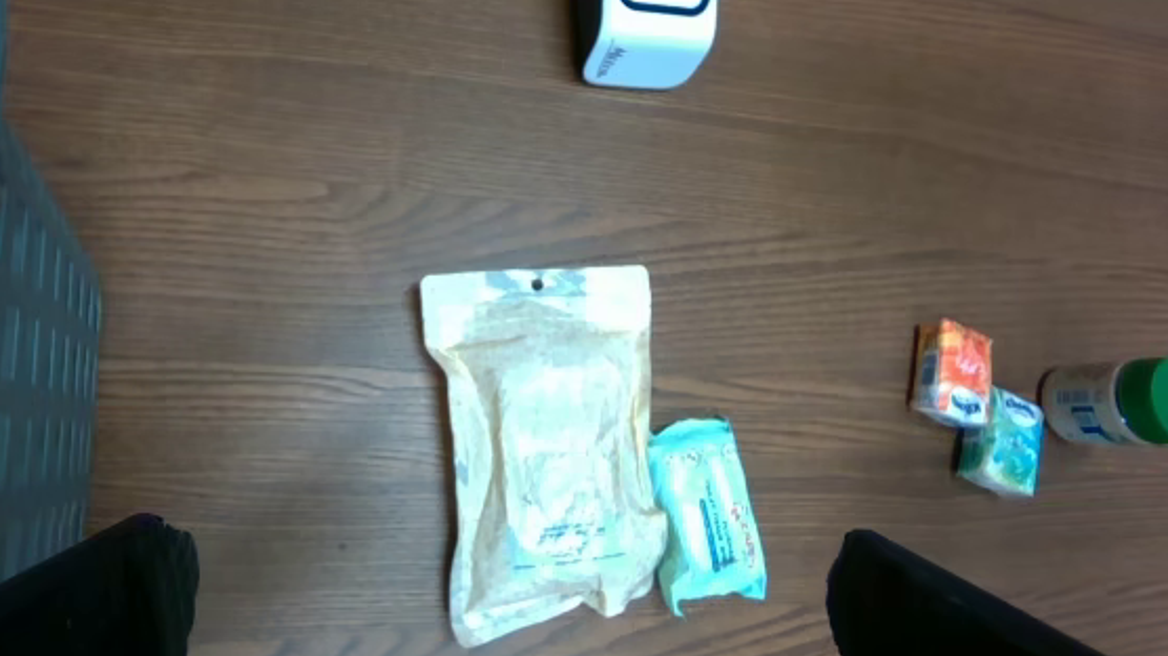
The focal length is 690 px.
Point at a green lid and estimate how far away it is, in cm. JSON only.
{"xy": [1135, 383], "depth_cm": 51.8}
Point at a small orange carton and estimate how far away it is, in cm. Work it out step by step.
Position in the image: (952, 390)
Endpoints: (947, 424), (958, 325)
Apparent size = √((958 − 947)² + (424 − 325)²) = 100 px
Real size ≈ 7.9 cm
Depth = focal length × real size / apparent size = 690 × 7.9 / 100 = 54.5 cm
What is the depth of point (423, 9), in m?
0.497
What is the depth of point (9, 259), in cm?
22.2
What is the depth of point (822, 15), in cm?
59.8
